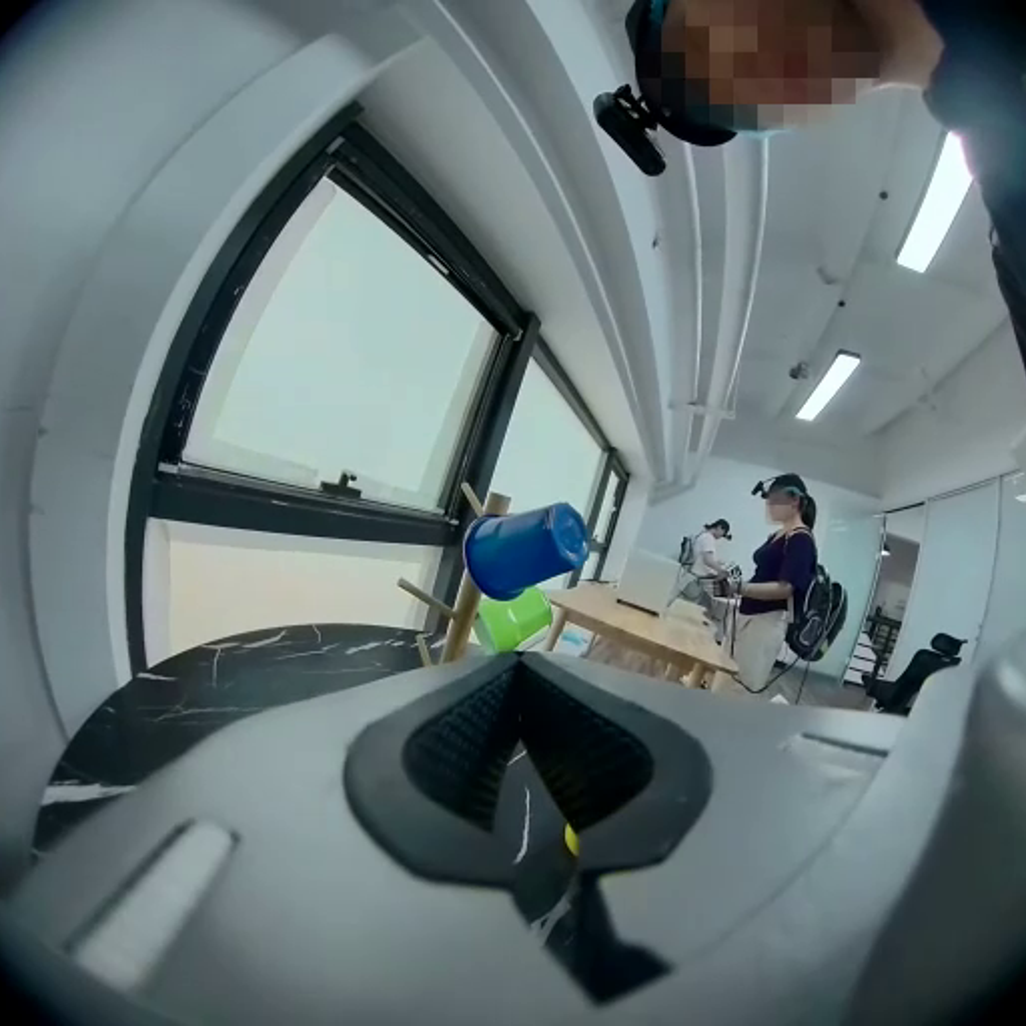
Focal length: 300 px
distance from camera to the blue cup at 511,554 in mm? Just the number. 210
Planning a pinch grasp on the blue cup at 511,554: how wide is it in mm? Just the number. 50
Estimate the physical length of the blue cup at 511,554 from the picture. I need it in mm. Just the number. 92
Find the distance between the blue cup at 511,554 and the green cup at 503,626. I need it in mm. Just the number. 117
